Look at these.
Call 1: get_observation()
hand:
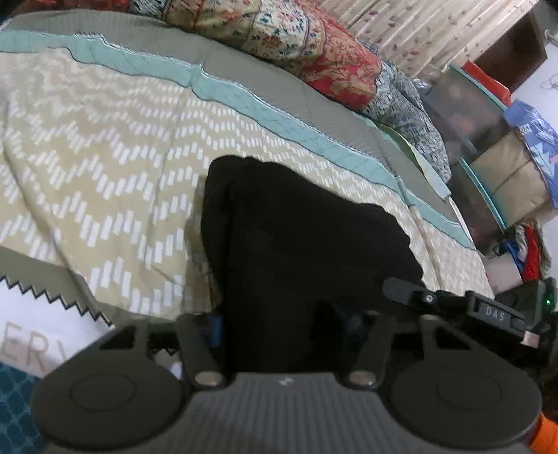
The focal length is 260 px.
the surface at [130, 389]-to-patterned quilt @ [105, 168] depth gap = 99 mm
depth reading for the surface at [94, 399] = 42 mm
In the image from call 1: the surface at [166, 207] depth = 174 mm
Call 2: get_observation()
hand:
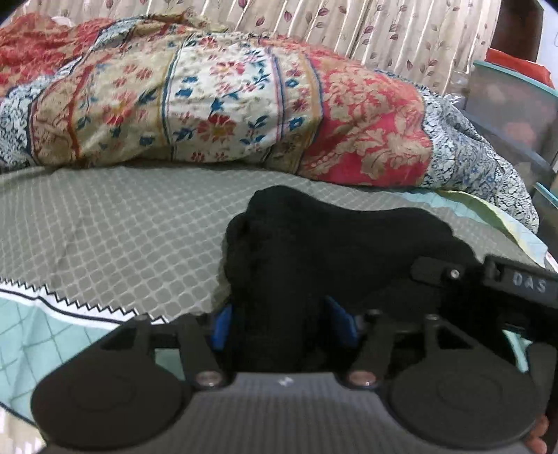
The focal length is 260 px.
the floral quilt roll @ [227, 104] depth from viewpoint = 265 mm
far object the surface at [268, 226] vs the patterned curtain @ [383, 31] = The patterned curtain @ [383, 31]
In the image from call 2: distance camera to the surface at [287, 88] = 281 mm
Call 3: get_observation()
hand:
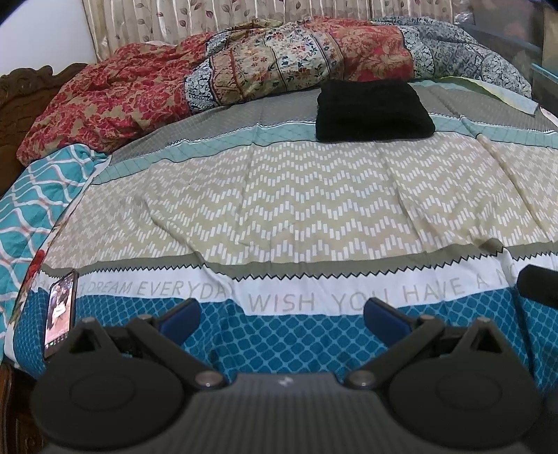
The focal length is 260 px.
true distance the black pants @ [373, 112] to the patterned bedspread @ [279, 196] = 235 mm
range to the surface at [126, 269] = 305 mm
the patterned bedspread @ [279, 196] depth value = 360 mm
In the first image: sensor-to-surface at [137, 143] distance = 177 mm
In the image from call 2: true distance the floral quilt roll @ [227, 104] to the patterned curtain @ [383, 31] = 950 mm
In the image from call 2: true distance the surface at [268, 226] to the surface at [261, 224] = 4 mm
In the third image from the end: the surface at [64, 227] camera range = 112 mm
